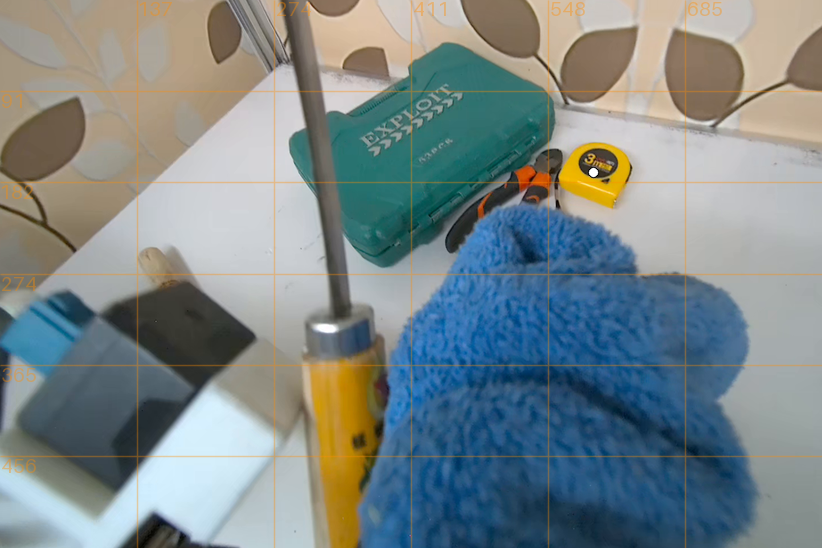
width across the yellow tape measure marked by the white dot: 0.058 m.
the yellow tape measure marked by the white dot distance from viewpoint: 0.362 m.
